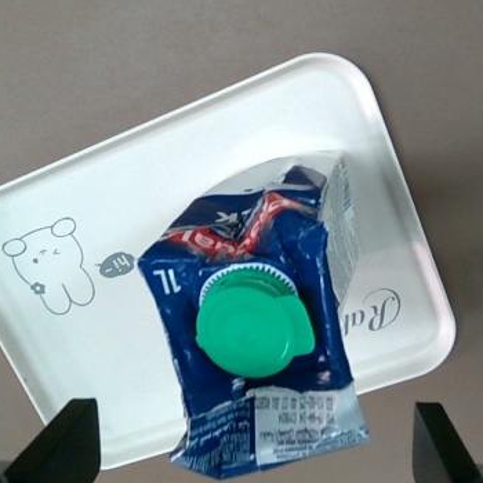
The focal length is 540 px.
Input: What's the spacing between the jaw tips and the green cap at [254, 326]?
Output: 3.1cm
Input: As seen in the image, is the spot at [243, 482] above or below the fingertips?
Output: below
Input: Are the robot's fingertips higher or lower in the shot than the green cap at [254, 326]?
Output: lower
